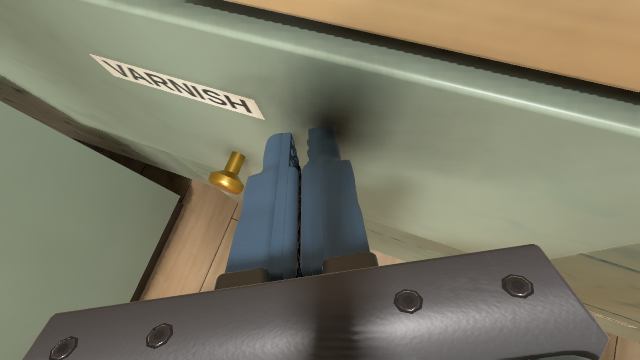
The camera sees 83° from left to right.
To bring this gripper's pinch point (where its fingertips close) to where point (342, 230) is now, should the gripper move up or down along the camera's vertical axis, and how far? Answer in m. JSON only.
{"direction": "down", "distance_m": 0.022}

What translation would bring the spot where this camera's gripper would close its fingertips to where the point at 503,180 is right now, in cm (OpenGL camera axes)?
(7.5, -0.9, 1.8)

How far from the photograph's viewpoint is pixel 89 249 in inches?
23.53

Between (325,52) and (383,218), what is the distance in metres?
0.19

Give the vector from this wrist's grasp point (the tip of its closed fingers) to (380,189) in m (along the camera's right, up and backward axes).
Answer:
(0.040, -0.014, -0.051)

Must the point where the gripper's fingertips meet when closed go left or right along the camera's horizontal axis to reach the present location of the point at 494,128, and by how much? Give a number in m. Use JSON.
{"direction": "right", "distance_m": 0.057}

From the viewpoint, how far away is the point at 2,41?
0.20 m

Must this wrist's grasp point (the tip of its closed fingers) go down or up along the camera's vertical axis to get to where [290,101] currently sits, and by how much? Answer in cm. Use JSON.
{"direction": "up", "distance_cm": 2.1}

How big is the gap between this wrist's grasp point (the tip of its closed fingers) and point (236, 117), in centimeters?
4.7

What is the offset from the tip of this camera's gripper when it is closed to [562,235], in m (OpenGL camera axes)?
(0.120, -0.035, -0.016)

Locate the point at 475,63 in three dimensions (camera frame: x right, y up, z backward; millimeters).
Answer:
(41, 31, -96)

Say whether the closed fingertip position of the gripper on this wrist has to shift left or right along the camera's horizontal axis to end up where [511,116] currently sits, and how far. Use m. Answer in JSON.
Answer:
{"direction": "right", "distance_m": 0.057}

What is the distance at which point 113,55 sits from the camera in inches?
6.21

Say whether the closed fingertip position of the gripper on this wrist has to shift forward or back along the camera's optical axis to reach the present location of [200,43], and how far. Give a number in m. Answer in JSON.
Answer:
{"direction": "back", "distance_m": 0.033}

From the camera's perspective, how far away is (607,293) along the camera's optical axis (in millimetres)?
360

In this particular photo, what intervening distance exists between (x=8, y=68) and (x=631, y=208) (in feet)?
1.17

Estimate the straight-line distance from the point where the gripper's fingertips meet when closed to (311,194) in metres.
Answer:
0.05

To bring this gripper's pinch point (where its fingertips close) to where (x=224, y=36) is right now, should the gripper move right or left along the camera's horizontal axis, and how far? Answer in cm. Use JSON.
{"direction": "left", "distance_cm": 2.3}

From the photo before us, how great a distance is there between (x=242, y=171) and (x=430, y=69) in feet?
0.73

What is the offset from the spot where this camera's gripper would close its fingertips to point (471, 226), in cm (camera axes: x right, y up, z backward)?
(9.4, -3.6, -5.6)
